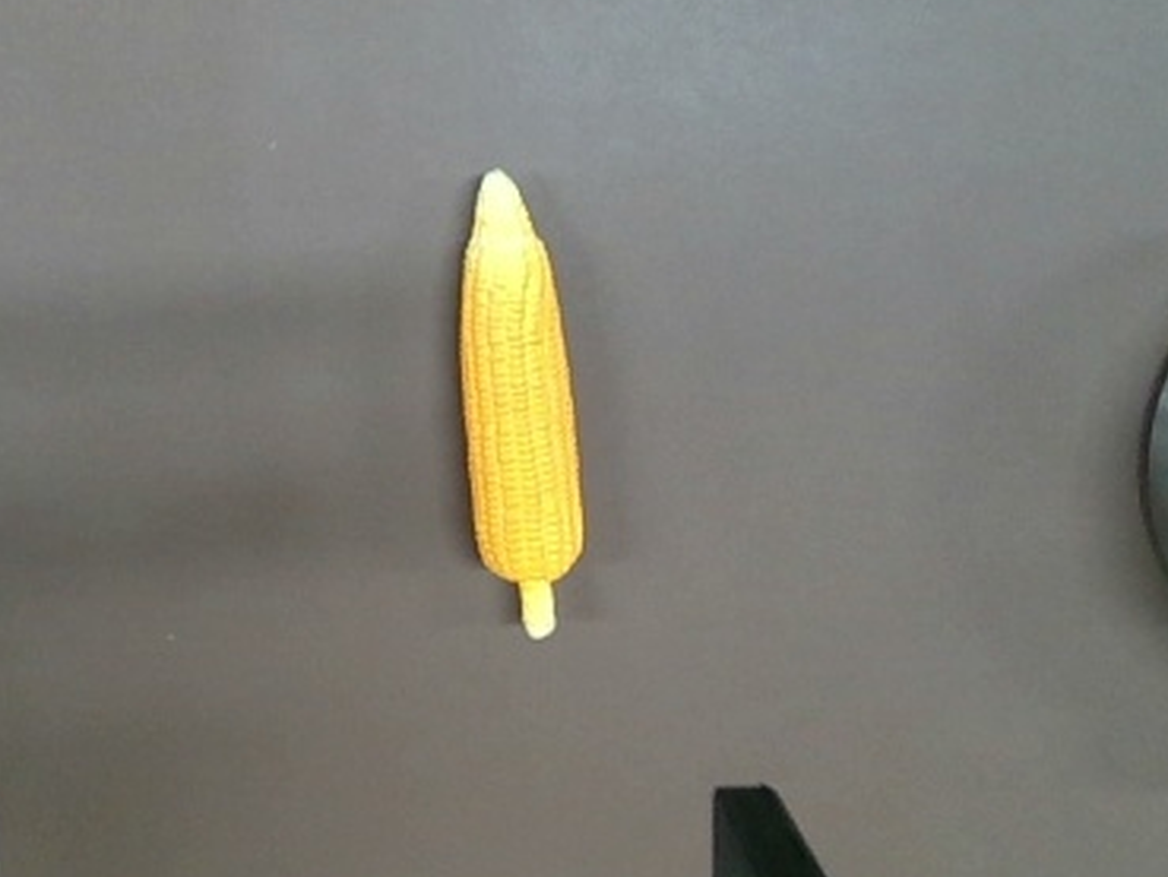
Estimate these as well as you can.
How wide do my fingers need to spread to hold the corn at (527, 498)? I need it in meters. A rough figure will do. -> 0.05 meters
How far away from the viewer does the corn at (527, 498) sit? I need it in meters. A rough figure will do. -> 0.54 meters
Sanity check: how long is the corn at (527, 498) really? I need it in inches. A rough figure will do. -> 8 inches
